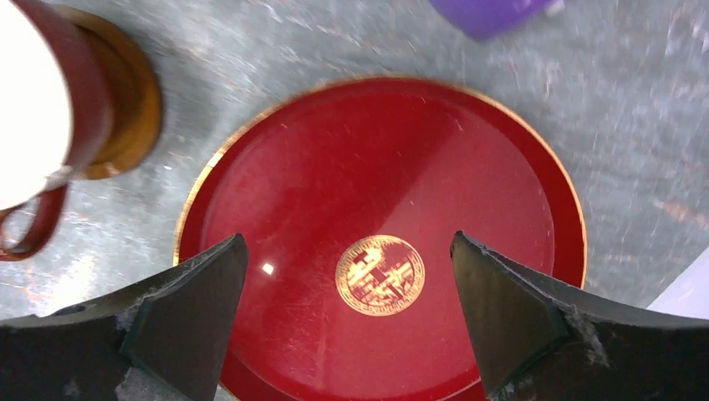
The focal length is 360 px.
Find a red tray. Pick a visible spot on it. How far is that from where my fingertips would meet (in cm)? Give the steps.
Where the fingertips would meet: at (348, 242), depth: about 15.0 cm
Red tray: at (390, 162), depth: about 26.1 cm
Forward = object depth - fingertip depth = 26.1 - 15.0 = 11.1 cm
Right of the fingertips: about 2.9 cm
Down from the fingertips: about -4.5 cm
Total distance = sqrt(forward^2 + right^2 + down^2) = sqrt(11.1^2 + 2.9^2 + (-4.5)^2) = 12.3 cm
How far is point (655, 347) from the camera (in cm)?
5.0
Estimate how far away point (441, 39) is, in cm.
24.1
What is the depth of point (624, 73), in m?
0.251
